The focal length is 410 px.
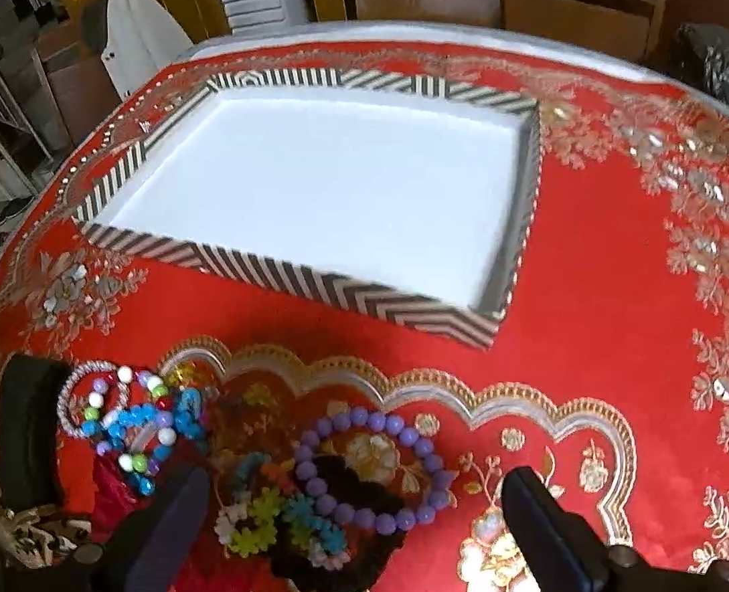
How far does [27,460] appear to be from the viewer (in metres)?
0.173

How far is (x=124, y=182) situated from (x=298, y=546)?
330 millimetres

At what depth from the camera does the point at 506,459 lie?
7.12 inches

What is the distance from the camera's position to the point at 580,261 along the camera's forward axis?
0.805 ft

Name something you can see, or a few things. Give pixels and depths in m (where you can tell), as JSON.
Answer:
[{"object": "striped tray", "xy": [210, 261], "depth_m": 0.244}, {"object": "red floral tablecloth", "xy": [605, 315], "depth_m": 0.221}, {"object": "black scrunchie", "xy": [344, 562], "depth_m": 0.150}, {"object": "purple bead bracelet", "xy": [371, 469]}]

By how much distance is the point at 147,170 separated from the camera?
0.340 m

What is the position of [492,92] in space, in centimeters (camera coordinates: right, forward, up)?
(10.8, 30.9, 17.7)

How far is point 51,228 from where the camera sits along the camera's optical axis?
1.102 ft

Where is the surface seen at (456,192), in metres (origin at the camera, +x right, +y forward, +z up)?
(0.065, 0.284, 0.075)

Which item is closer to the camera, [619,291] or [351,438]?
[351,438]

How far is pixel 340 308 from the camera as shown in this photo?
0.238 metres

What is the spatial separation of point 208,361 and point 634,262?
0.946ft

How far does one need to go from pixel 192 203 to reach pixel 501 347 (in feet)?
0.845

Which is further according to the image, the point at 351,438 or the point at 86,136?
the point at 86,136

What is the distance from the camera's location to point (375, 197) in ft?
0.942

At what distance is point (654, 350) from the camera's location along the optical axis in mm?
205

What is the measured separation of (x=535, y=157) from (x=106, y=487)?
33.6 cm
